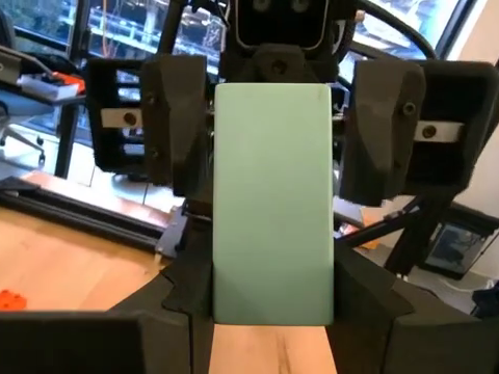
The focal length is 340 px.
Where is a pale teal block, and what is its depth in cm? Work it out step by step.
Location: (273, 172)
Edges: (273, 84), (273, 324)
Size in pixels = 324 - 84 = 240 px
Real size ~ 6.2 cm
Depth = focal length * real size / size in pixels = 340 * 6.2 / 240 = 8.8 cm
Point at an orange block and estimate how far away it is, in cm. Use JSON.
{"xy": [8, 301], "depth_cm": 39.3}
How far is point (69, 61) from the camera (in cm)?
208.2
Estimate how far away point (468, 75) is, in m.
0.147
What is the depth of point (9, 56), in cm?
162.1
